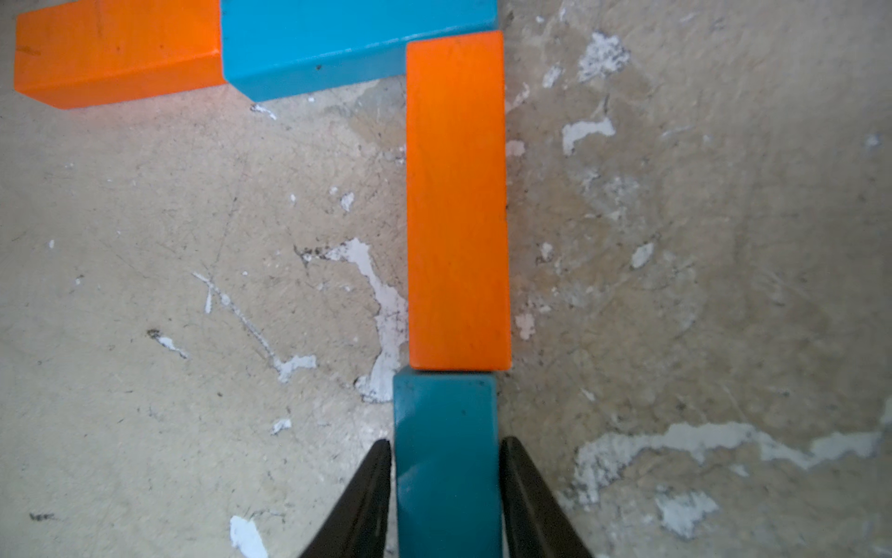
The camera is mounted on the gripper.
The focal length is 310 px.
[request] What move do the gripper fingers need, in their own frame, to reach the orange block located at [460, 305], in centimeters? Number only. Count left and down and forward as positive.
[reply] (-0.4, -4.2, 1.3)
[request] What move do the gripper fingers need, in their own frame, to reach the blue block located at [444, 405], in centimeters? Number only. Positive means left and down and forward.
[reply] (0.0, -2.1, -0.1)
